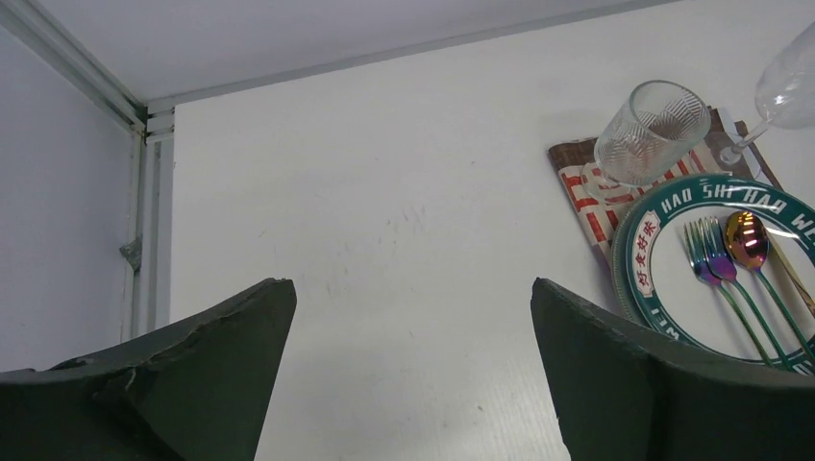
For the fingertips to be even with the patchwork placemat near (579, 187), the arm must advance 9.3 inches.
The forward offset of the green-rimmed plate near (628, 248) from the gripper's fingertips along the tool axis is 6.2 inches.
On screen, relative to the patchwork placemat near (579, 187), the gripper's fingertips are lower.
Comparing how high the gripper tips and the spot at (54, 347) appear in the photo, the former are higher.
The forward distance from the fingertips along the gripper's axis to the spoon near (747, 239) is 6.2 inches.
